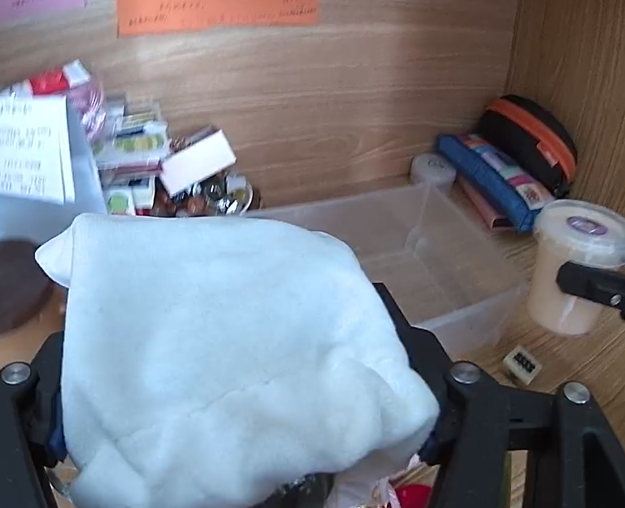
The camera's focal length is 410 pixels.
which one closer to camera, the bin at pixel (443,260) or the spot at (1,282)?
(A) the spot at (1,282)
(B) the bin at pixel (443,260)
(A) the spot at (1,282)
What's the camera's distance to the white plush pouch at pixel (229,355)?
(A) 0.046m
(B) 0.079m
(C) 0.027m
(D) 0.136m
(B) 0.079m
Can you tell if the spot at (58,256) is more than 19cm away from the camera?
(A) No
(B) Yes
(A) No
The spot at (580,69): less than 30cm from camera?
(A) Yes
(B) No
(B) No
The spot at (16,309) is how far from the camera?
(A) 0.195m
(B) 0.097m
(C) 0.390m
(A) 0.195m
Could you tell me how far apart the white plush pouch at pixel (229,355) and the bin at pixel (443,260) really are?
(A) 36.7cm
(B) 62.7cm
(A) 36.7cm
